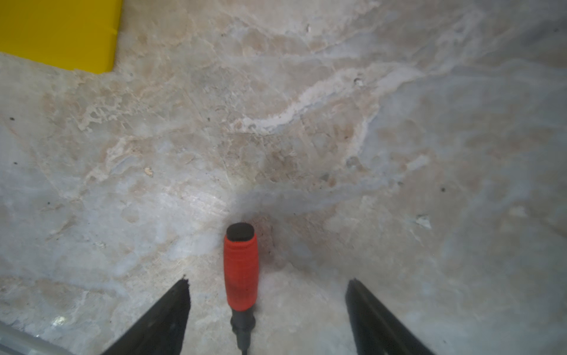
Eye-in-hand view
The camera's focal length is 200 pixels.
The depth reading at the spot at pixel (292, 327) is 12 cm.
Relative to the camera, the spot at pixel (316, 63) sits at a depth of 9 cm.
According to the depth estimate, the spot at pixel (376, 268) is 11 cm from the camera.
